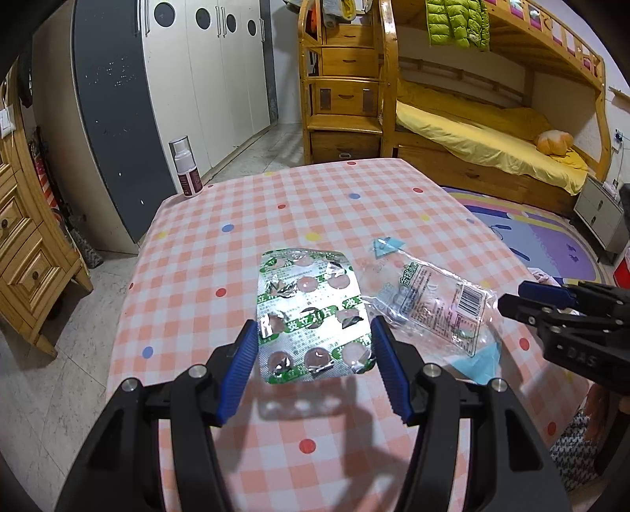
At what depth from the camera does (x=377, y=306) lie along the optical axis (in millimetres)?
183

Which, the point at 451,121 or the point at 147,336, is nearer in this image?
the point at 147,336

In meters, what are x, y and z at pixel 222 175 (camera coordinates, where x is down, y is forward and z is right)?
(-0.595, 1.431, -0.599)

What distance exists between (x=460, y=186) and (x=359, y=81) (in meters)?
0.887

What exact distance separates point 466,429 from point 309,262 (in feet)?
0.496

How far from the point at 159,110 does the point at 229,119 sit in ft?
2.369

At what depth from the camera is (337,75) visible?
141.3cm

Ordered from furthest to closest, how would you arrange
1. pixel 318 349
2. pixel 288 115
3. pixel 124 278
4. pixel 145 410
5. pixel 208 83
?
pixel 288 115
pixel 208 83
pixel 124 278
pixel 318 349
pixel 145 410

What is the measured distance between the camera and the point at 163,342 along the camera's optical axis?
163 millimetres

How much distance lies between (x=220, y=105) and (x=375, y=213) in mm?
1590

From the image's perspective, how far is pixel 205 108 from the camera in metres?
1.139

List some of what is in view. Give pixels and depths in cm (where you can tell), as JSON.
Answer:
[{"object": "small blue scrap", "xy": [388, 246], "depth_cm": 23.0}, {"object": "wooden bunk bed", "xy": [472, 130], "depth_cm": 102.6}, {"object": "checked table", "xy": [236, 236], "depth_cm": 25.3}, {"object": "spray bottle", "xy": [184, 167], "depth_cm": 30.4}, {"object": "wooden dresser", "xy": [24, 256]}, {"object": "clear plastic wrapper", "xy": [432, 304]}]

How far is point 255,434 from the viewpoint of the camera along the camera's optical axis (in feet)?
0.388

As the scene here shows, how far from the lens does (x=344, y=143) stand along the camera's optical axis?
4.193 feet

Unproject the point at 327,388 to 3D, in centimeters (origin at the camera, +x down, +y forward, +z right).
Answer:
(7.7, 14.0, 0.8)

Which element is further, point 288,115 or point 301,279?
point 288,115

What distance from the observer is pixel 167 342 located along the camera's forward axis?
163 millimetres

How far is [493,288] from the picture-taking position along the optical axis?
0.185 m
